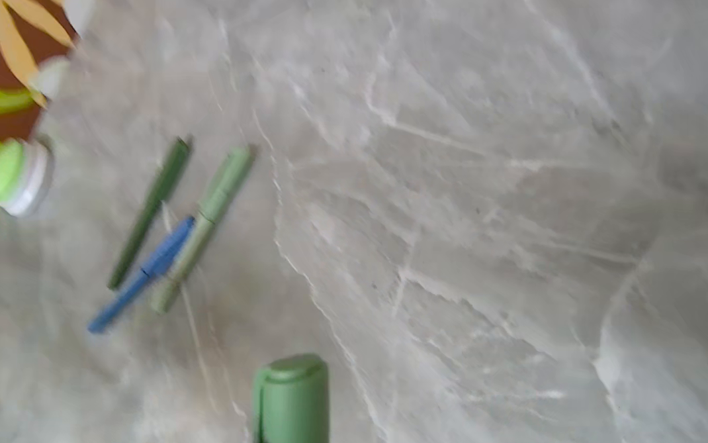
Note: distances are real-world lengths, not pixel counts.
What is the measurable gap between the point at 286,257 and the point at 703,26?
23.6cm

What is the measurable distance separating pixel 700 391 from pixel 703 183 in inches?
3.17

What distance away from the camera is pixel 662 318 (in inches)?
7.95

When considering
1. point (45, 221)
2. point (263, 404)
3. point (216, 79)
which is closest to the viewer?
point (263, 404)

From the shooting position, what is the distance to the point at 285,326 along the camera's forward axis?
0.280 metres

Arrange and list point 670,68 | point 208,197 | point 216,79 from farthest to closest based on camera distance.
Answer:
point 216,79 → point 208,197 → point 670,68

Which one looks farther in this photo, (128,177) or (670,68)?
(128,177)

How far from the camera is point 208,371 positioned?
0.295m

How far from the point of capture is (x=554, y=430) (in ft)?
0.667

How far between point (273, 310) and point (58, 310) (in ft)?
0.871

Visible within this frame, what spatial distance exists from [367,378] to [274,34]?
26.9cm

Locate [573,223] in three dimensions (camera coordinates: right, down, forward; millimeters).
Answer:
(101, 2, 228)

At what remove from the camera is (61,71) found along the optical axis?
607 mm

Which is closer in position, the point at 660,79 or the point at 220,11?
the point at 660,79

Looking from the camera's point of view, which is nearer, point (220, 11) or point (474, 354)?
point (474, 354)

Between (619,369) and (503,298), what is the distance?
0.172 ft

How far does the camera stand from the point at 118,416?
32.0cm

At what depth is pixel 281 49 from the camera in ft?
1.190

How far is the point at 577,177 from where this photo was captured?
235 millimetres

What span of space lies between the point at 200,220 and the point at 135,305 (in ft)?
0.315

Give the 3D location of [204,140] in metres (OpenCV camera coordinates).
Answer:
(-0.130, -0.065, 0.374)

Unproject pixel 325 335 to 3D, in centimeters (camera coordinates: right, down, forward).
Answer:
(-1.9, 6.5, 26.5)

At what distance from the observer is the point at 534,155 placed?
24.7 centimetres
